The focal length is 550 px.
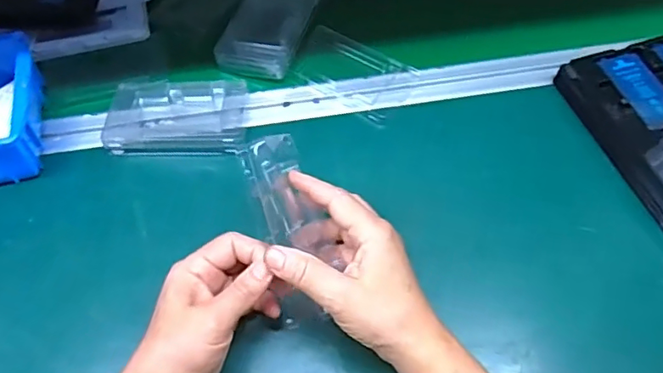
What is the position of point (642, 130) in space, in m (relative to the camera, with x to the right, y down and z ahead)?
(0.276, -0.052, 0.505)

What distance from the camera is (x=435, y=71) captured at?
0.56 metres

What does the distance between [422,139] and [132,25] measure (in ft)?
1.10

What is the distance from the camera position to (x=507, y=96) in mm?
544

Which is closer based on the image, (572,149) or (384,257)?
(384,257)

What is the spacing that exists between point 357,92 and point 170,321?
0.29 m

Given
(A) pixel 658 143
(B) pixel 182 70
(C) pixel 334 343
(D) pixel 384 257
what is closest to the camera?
(D) pixel 384 257

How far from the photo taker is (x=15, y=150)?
0.45 meters

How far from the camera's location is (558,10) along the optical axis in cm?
97.2

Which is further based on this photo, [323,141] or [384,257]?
[323,141]

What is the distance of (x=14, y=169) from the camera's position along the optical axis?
47.0cm

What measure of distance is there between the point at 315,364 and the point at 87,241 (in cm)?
21.0

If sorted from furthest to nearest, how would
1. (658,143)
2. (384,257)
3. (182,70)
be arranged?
1. (182,70)
2. (658,143)
3. (384,257)

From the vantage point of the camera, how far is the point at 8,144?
441 millimetres

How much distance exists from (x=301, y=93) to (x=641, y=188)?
31.6 cm

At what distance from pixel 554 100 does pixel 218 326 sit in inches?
14.89

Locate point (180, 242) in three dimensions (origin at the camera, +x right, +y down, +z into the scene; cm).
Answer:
(-12.7, 4.5, 46.2)

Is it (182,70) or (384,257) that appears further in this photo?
(182,70)

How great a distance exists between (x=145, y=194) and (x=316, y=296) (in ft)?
0.69

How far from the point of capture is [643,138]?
1.648 ft

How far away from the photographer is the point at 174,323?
1.148ft

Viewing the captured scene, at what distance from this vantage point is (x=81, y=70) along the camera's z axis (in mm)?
552

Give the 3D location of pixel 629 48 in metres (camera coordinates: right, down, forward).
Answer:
(0.288, -0.135, 0.541)
